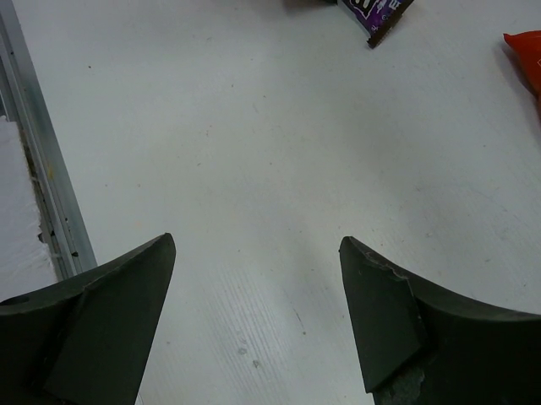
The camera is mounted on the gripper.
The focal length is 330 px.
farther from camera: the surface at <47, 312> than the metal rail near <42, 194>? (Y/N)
N.

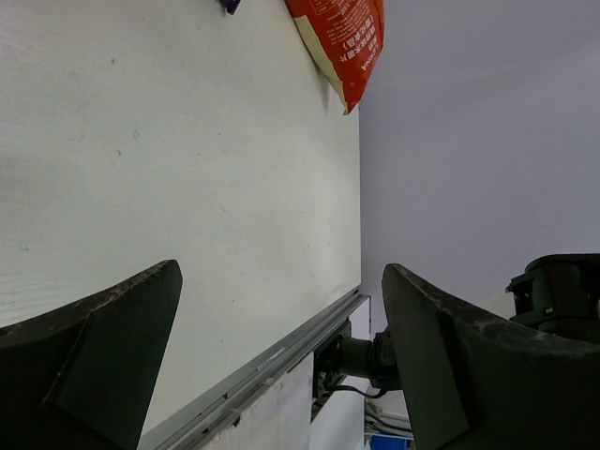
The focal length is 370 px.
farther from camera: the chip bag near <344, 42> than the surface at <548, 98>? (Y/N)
N.

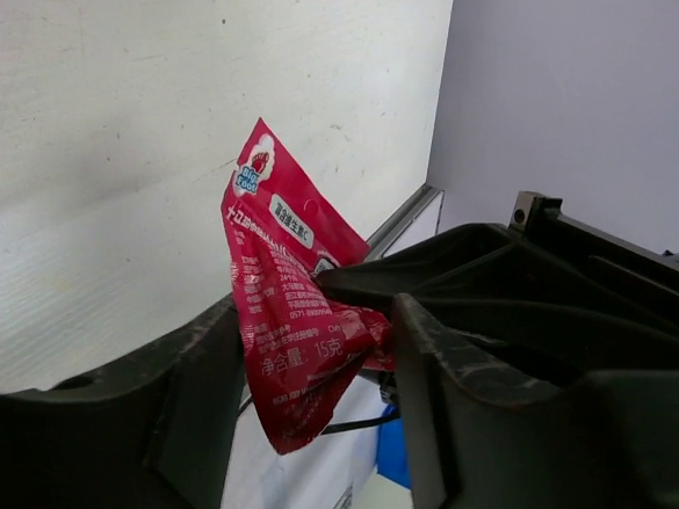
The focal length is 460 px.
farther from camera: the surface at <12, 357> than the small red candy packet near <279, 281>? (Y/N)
Y.

